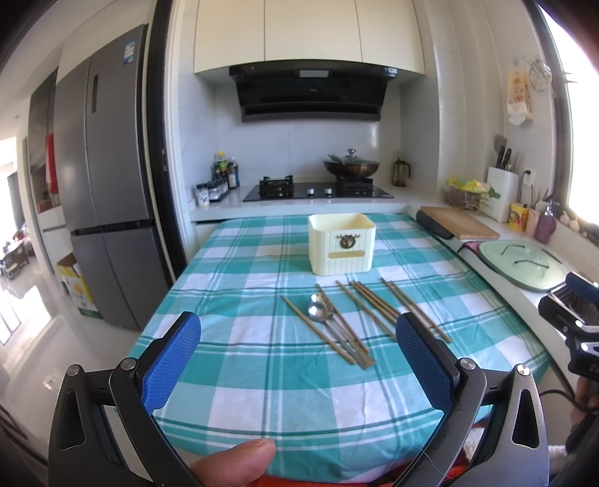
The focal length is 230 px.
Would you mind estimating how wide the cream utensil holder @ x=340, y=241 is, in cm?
around 16 cm
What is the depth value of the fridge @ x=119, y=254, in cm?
around 102 cm
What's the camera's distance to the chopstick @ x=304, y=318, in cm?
around 45 cm
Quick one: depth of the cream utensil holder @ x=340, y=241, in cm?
around 55 cm
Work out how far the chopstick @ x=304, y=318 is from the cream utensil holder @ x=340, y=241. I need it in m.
around 0.21 m
